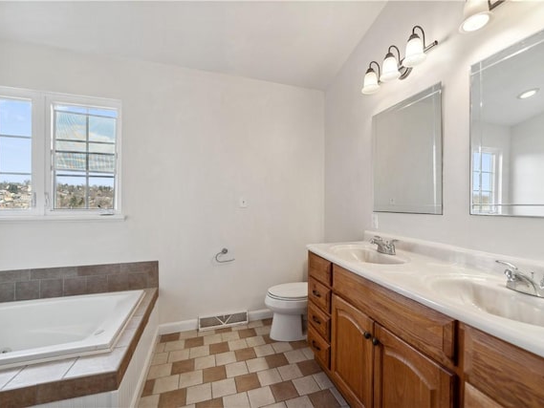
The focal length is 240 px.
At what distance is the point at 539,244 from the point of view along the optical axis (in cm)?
91

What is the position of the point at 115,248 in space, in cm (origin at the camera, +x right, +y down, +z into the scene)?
(-133, 38, 207)

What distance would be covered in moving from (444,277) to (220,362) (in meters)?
1.62

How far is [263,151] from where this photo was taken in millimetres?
2437

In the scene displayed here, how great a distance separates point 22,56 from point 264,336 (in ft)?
9.67

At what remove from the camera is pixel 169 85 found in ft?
7.16

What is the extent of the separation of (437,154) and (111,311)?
2.47 metres

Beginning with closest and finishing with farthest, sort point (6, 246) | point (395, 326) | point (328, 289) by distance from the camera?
point (395, 326)
point (328, 289)
point (6, 246)

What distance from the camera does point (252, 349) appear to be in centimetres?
193

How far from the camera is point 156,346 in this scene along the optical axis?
200 centimetres

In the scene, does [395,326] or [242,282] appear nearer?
[395,326]

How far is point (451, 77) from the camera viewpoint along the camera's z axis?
1.25 meters

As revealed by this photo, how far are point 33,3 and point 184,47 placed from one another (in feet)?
3.06

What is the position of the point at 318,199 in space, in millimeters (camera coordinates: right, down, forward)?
(529, -55, 2629)

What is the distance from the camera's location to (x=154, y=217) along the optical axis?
2.16 metres

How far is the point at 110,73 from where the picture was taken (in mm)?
2052

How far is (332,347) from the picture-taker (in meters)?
1.45

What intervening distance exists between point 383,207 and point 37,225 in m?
2.66

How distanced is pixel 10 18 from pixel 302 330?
3225mm

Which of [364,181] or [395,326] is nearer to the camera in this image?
[395,326]

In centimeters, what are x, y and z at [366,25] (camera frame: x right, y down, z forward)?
(77, -145, 189)

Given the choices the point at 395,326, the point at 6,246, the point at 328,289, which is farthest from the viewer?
the point at 6,246

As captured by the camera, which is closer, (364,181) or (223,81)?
(364,181)
